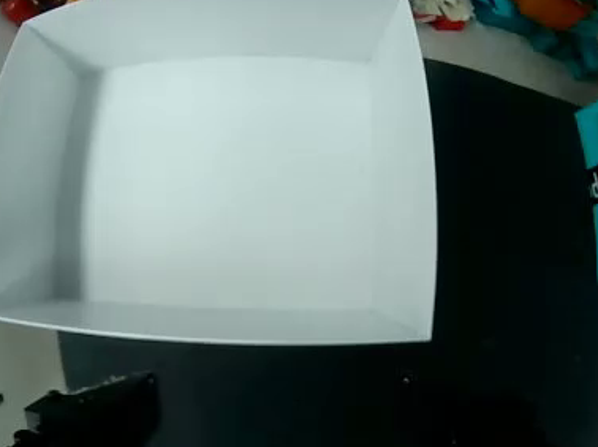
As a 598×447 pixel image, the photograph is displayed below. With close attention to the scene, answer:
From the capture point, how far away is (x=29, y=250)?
10.84 inches

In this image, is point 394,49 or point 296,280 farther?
point 296,280

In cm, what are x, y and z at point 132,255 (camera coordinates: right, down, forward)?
(-18.0, 3.1, 33.0)

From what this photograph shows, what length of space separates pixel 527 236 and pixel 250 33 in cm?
41.5

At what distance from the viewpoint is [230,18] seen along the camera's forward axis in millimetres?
289

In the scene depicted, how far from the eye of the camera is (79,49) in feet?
0.969

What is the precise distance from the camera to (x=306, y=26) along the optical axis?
0.305m

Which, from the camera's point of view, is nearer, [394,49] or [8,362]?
[394,49]

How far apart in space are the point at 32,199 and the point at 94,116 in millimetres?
128

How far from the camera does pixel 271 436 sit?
31.8 cm

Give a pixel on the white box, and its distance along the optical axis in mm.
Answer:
(22, 191), 265 mm

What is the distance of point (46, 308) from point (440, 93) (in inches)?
20.19

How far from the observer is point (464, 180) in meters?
0.368

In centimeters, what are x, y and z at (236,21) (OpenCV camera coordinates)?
(-5.9, -21.1, 29.5)

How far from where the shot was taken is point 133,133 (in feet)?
1.124

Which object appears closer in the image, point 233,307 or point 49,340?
point 233,307

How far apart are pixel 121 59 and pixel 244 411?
0.442 metres

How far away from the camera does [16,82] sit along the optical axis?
232mm
